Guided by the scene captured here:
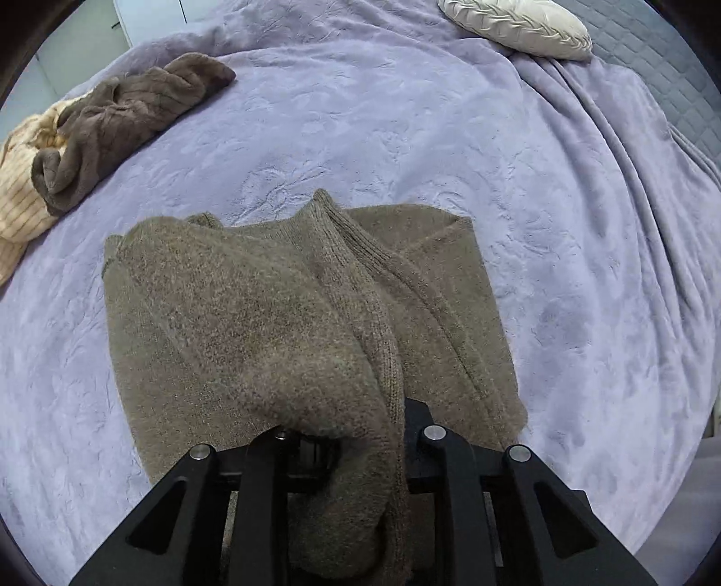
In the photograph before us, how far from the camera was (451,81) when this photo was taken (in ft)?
0.938

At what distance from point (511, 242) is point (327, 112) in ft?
0.762

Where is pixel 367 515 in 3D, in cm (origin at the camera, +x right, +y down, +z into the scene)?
(0.1, 5.9, 6.3)

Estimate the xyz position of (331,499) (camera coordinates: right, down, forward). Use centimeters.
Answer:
(-0.9, 5.4, 6.5)

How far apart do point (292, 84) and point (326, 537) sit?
0.438 m

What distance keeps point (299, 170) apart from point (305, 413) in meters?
0.206

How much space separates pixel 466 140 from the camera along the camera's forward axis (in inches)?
8.72

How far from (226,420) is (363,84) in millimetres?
384

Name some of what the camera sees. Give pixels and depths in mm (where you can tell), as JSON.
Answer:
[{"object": "lilac blanket", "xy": [450, 135], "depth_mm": 230}, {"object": "pale cushion", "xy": [517, 22]}, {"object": "olive-brown knit sweater", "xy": [225, 315]}, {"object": "grey quilted cover", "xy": [676, 59]}, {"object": "dark brown knit garment", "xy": [121, 121]}]

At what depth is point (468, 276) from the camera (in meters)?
0.157

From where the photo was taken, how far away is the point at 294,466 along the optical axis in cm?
6.8

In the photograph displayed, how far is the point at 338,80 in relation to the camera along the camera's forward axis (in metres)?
0.283

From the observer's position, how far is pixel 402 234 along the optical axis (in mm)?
174

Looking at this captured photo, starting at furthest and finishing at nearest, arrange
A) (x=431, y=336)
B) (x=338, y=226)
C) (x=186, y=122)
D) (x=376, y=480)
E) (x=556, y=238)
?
(x=186, y=122)
(x=556, y=238)
(x=338, y=226)
(x=431, y=336)
(x=376, y=480)

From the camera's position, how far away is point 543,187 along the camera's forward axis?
0.215 meters

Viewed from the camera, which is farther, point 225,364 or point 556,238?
point 556,238

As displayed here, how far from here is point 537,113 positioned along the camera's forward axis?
0.273m

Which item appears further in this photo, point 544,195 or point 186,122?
point 186,122
